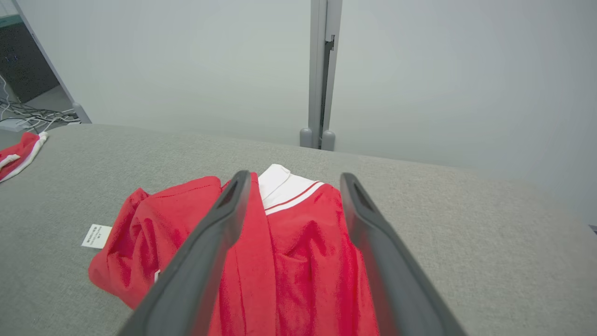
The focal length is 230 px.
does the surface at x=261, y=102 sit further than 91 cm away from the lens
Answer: No
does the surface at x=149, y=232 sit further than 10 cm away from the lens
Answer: Yes
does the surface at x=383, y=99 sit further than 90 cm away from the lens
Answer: No
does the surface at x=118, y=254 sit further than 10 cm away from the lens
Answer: Yes
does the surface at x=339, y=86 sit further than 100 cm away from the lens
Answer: No
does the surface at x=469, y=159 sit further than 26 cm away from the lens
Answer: Yes
